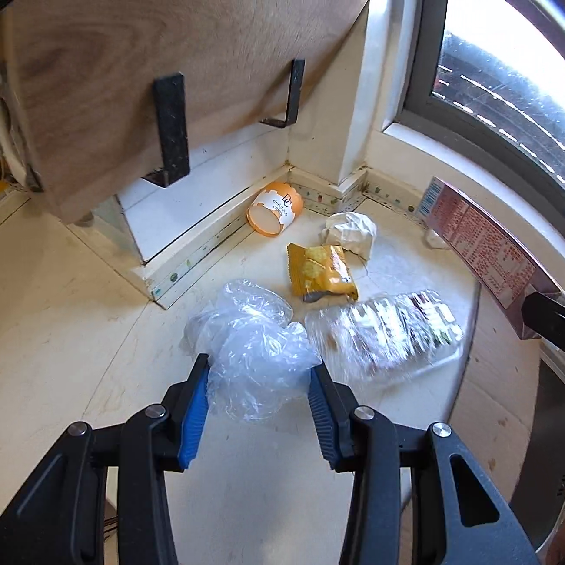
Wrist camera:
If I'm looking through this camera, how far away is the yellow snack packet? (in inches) About 10 inches
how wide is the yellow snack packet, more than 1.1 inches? Yes
